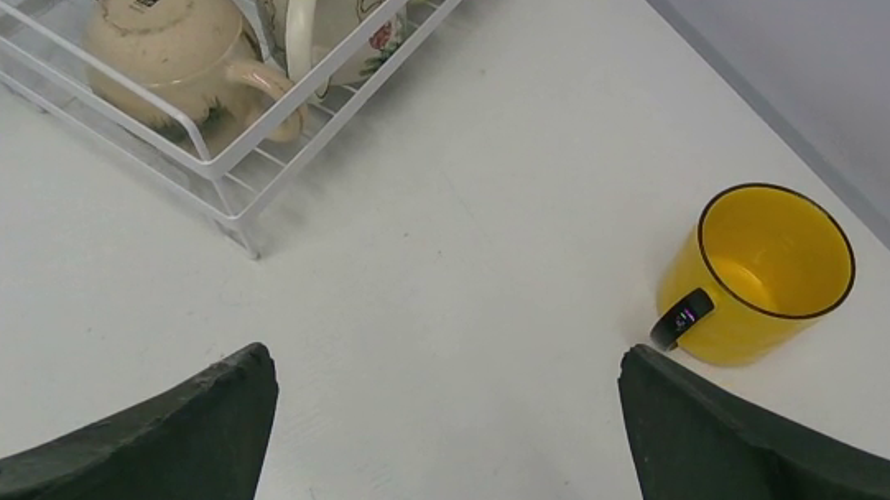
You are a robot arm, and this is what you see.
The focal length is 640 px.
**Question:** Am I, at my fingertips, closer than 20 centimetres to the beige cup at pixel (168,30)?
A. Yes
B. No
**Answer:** B

